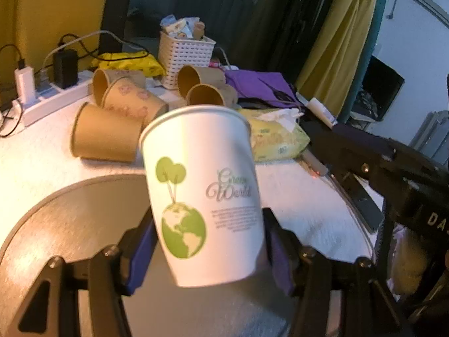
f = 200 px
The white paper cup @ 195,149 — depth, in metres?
0.093 m.
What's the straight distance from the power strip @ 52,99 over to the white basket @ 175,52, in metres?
0.249 m.
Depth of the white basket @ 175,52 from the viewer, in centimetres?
35.6 cm.
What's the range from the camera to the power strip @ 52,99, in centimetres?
25.9 cm.
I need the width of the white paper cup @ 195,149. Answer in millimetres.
56 mm.
